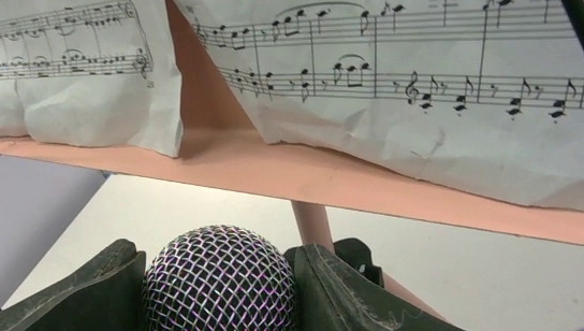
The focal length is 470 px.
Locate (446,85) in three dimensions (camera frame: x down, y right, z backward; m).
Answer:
(-0.021, 0.039, -0.129)

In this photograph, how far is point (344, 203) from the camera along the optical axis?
0.145m

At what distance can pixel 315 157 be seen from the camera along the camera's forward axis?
16.7 centimetres

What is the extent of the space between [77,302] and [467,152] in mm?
104

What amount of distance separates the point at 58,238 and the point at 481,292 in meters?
0.764

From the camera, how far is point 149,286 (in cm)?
12.0

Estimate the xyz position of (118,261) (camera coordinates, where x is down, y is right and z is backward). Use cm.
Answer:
(2.5, -4.5, -11.5)

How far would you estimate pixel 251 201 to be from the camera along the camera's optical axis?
81.9 centimetres

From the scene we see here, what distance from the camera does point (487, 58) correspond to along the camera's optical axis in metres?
0.121

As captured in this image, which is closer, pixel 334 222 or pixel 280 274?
pixel 280 274

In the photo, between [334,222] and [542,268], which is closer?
[542,268]

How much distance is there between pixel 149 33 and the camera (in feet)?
0.565

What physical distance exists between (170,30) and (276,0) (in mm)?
44

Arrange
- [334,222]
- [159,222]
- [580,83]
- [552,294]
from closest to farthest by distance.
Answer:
[580,83]
[552,294]
[334,222]
[159,222]

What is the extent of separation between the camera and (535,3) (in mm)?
110

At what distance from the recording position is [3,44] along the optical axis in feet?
0.729

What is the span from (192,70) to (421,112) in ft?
0.295

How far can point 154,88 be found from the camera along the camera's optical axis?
18.5cm

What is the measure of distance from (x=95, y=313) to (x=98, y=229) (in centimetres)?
82.9

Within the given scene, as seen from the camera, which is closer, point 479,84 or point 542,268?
point 479,84

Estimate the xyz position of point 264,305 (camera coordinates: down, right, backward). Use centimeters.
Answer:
(3.6, -0.7, -11.8)

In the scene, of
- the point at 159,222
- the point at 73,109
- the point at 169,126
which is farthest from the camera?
the point at 159,222

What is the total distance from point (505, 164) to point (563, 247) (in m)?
0.587
